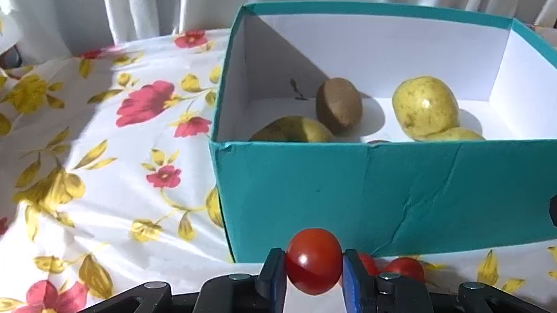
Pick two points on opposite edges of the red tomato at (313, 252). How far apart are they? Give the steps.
Real size ≈ 2.5 cm
Edge pixels: (313, 228), (313, 295)
Size in the image = 295 - 228 = 67 px
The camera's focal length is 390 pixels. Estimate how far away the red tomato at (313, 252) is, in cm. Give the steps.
Distance = focal length * real size / size in the image = 390 * 2.5 / 67 = 14.6 cm
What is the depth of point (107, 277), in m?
0.236
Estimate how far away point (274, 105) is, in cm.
39.2
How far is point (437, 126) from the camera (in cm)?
31.5
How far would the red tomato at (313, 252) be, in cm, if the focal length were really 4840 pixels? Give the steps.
Distance = focal length * real size / size in the image = 4840 * 2.5 / 67 = 180.6 cm
